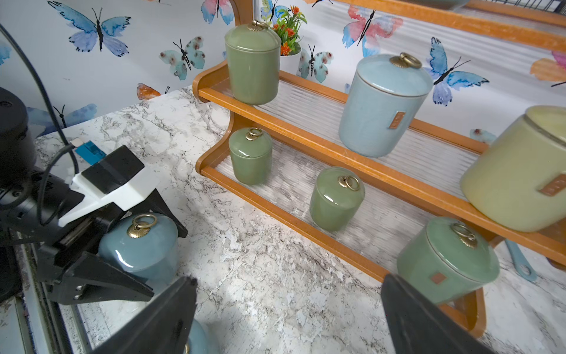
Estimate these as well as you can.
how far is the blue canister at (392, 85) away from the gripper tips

196 millimetres

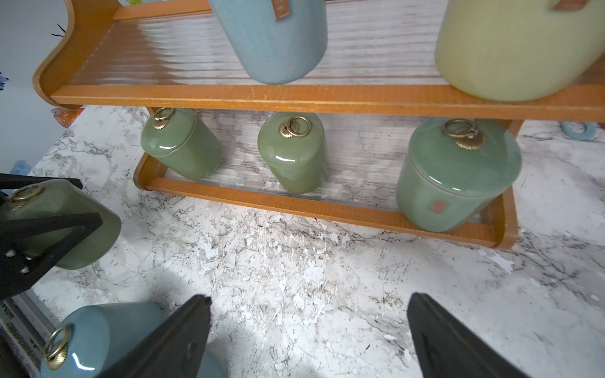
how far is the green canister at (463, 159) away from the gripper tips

155 millimetres

